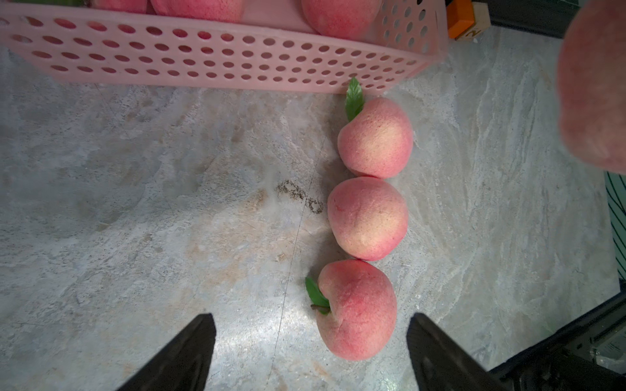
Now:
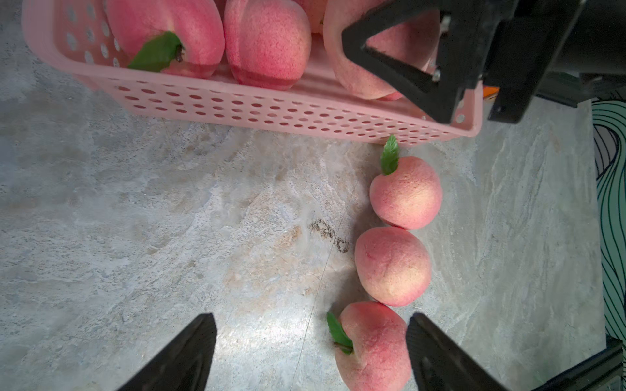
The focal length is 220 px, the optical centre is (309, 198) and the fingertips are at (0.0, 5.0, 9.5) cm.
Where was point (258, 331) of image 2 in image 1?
[230, 302]
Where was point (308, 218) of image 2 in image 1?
[273, 180]
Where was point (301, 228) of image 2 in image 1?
[266, 192]
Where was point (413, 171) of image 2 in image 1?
[376, 110]
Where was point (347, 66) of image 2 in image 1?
out of view
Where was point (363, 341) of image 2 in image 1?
[337, 297]
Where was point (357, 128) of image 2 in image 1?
[314, 73]
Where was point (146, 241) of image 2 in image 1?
[94, 218]
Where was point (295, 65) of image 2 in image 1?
[228, 2]
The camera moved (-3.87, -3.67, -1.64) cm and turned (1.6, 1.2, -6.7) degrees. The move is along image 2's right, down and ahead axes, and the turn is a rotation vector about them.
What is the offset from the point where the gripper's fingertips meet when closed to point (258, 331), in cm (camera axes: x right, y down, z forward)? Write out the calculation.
Match in image 1: (230, 302)
Lens distortion: small
Without the rotation = (230, 302) rotated by (-1.6, -1.2, 6.7) degrees = (211, 300)
Shift in x = 211 − 258 = -47 px
Pixels from centre = 211 − 309 = -98 px
Depth = (focal length × move right − pixels from centre × move ahead) ÷ shift = (220 × (-3.87) − (-98) × (-1.64)) ÷ (-47) = (-851.4 − 160.72) ÷ (-47) = -1012.12 ÷ (-47) = 21.5 cm
Right of the camera ≈ -5.0 cm
Down from the camera ≈ 12.2 cm
Offset = (right, down, depth) − fingertips = (-5.0, 12.2, 21.5) − (0.0, 5.0, 9.5) = (-5.0, 7.2, 12.0) cm
Between the fingers? no
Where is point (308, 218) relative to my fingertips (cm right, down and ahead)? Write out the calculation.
Match in image 1: (273, 180)
Lens distortion: small
Without the rotation = (273, 180) rotated by (-1.6, -1.2, 6.7) degrees = (270, 182)
Shift in x = 270 − 308 = -38 px
Pixels from centre = 270 − 309 = -39 px
Depth = (focal length × move right − pixels from centre × move ahead) ÷ shift = (220 × (-3.87) − (-39) × (-1.64)) ÷ (-38) = (-851.4 − 63.96) ÷ (-38) = -915.36 ÷ (-38) = 24.1 cm
Right of the camera = (x − centre x) × depth ÷ focal length = (308 − 309) × 24.1 ÷ 220 = -0.1 cm
Down from the camera = (y − centre y) × depth ÷ focal length = (218 − 198) × 24.1 ÷ 220 = 2.2 cm
Offset = (right, down, depth) − fingertips = (-0.1, 2.2, 24.1) − (0.0, 5.0, 9.5) = (-0.1, -2.8, 14.6) cm
Between the fingers? no
